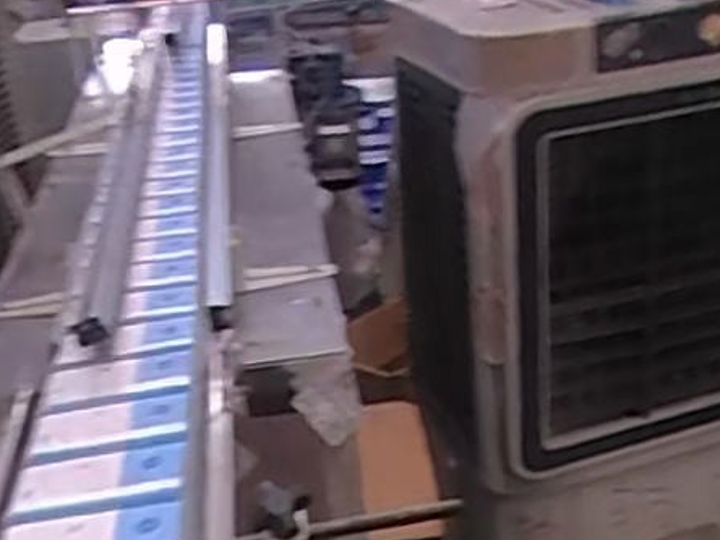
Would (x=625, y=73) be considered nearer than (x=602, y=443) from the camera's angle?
Yes

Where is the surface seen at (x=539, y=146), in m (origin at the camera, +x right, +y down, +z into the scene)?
(0.232, -0.159, 1.348)

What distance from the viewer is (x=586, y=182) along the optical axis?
1.380 meters

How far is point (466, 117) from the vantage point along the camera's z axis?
4.471 ft

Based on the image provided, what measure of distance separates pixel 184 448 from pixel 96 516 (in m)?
0.091

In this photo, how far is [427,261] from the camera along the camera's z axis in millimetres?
1716

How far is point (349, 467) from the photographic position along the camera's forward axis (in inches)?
58.31

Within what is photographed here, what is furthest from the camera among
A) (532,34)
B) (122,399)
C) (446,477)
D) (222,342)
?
(446,477)

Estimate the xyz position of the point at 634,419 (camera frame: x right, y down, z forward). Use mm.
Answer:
(423, 229, 1594)

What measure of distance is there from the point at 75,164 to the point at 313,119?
0.746 meters

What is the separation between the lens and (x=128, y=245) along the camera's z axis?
3.604ft

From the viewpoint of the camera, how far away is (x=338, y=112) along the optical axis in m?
2.264

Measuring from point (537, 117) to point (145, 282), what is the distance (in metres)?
0.567

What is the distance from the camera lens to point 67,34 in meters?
2.354

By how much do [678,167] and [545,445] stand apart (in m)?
0.450

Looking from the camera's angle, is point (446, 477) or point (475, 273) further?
point (446, 477)

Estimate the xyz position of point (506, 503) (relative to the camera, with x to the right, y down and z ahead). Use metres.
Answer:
(0.229, 0.364, 1.621)

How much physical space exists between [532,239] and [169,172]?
495 mm

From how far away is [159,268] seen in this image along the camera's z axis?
1054 millimetres

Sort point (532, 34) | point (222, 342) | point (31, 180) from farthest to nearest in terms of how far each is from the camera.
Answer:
point (31, 180)
point (532, 34)
point (222, 342)

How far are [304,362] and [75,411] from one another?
273 mm

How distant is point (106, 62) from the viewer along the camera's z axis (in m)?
2.416

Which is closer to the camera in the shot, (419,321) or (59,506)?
(59,506)
